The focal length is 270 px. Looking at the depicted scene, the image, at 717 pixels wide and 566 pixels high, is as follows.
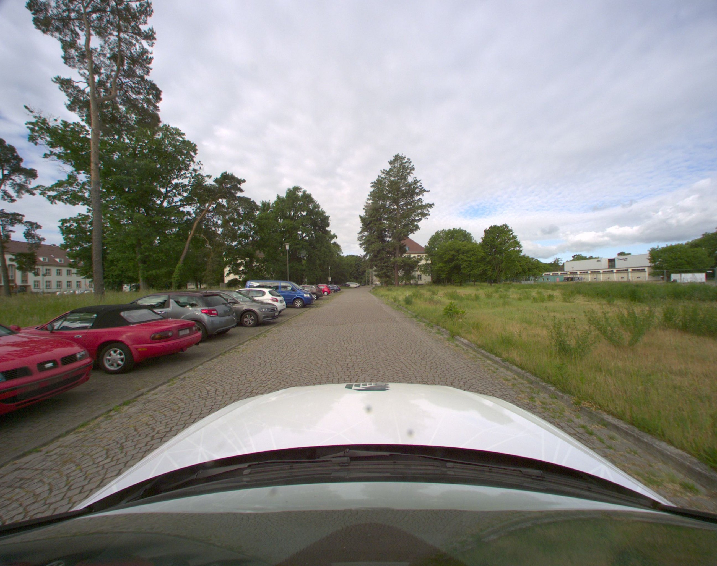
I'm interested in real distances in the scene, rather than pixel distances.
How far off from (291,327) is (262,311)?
1.58 meters

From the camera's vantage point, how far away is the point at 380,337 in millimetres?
7439

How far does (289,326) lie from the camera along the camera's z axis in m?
10.5

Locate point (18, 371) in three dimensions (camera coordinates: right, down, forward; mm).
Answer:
(-4103, 1065, 3193)

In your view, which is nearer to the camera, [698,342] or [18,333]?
[18,333]

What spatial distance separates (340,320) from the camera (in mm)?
11245

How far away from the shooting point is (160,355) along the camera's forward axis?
5.20 meters

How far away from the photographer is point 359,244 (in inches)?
2573

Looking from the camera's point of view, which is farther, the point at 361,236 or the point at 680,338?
the point at 361,236

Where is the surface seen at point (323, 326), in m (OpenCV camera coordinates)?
(-1.51, 1.67, 10.08)

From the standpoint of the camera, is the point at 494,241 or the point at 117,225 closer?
the point at 117,225

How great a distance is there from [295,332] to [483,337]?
577cm

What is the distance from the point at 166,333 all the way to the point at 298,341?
118 inches

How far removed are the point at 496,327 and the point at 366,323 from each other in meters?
4.46

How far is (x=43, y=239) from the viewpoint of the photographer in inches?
1516

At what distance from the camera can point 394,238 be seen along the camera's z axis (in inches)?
2254

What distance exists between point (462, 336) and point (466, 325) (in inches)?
30.9

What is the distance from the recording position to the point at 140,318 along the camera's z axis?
228 inches

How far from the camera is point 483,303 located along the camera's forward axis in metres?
15.8

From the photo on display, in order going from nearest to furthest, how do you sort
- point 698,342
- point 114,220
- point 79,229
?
1. point 698,342
2. point 114,220
3. point 79,229

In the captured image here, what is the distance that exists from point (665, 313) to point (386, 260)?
5327 cm

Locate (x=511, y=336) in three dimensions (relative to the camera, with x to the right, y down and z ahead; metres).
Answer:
(3.36, 1.24, 6.08)

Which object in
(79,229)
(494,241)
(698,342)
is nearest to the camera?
(698,342)
